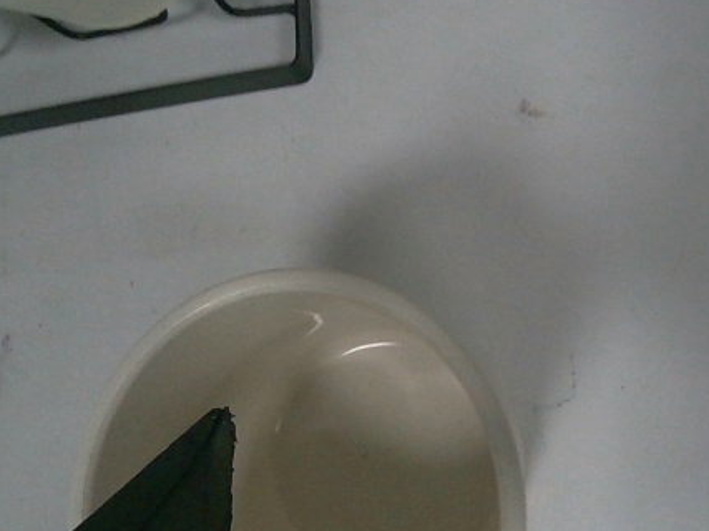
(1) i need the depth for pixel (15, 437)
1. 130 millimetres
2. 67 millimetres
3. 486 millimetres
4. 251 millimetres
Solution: 4. 251 millimetres
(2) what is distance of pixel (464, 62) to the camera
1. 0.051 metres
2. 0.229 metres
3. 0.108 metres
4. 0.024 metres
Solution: 2. 0.229 metres
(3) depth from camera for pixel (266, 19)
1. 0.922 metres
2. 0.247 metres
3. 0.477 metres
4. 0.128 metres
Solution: 2. 0.247 metres
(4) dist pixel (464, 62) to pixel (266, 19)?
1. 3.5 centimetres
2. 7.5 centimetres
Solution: 2. 7.5 centimetres
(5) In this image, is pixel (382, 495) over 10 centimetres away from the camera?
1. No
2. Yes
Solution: 2. Yes
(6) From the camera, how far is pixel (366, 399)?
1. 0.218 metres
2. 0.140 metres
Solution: 1. 0.218 metres
